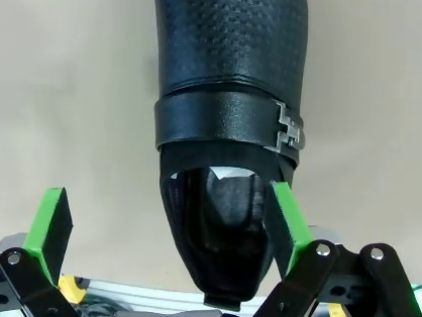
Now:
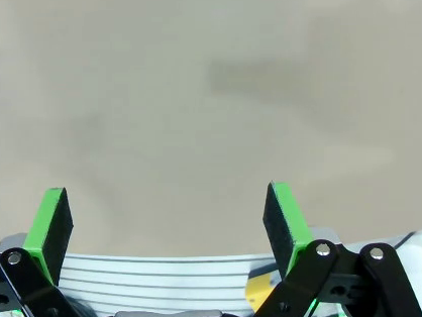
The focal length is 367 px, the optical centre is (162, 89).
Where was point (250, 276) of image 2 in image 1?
hidden
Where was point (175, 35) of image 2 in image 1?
[416, 69]
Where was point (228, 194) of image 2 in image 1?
[399, 236]
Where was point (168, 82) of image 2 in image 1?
[391, 121]
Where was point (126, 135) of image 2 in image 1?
[316, 176]
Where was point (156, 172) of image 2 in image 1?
[336, 216]
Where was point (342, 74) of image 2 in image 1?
out of view
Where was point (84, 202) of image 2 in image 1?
hidden
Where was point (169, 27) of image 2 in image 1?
[413, 58]
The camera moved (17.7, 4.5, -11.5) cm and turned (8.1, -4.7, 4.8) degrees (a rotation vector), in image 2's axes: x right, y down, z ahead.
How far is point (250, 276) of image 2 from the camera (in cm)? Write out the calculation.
Match in image 1: hidden, so can't triangulate
Depth ~ 50.8 cm
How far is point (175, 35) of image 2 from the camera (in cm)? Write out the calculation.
Match in image 1: (416, 69)
Lens distortion: too large to triangulate
Depth ~ 30.7 cm
